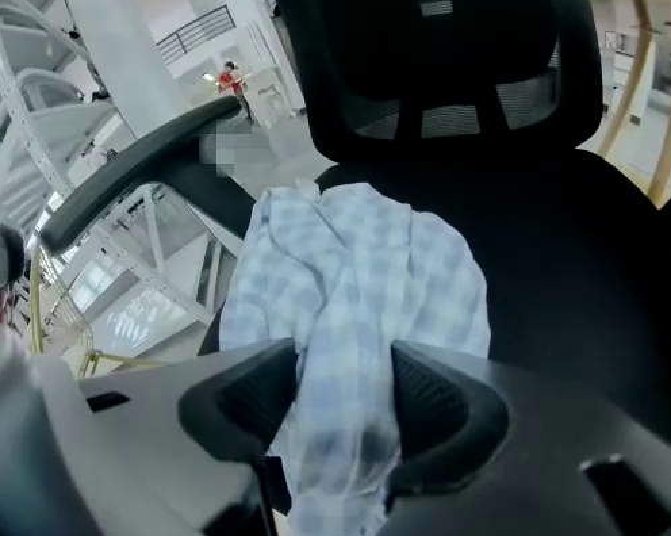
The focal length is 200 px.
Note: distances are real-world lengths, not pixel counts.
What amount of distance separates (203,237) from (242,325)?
3.810ft

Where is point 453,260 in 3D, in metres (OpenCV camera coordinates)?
(0.071, -0.003, 0.112)

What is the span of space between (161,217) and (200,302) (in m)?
0.802

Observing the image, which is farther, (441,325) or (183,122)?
(183,122)

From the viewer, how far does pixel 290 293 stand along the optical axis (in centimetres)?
12.2

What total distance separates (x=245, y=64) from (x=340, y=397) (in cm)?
425.5

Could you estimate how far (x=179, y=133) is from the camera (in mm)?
140

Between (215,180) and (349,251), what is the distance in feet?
0.614

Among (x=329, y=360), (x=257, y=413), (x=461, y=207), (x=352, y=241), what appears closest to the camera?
(x=257, y=413)

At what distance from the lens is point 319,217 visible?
0.154 m

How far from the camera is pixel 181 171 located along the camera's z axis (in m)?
0.165

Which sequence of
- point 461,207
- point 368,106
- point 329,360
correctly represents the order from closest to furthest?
point 329,360, point 461,207, point 368,106

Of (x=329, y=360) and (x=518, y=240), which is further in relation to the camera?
(x=518, y=240)

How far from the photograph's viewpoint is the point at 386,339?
10.5 cm

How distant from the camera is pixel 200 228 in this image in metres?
1.083

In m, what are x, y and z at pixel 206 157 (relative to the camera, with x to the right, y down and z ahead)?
(-0.145, -0.118, 0.186)

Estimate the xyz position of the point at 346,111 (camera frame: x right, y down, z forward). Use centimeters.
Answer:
(1.6, -24.5, 26.6)

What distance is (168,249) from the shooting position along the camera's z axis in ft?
3.465

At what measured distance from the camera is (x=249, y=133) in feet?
8.305

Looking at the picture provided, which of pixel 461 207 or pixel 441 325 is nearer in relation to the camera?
pixel 441 325

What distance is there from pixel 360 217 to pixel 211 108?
0.201m

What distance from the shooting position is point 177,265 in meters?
0.947

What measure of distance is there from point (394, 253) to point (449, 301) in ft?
0.134
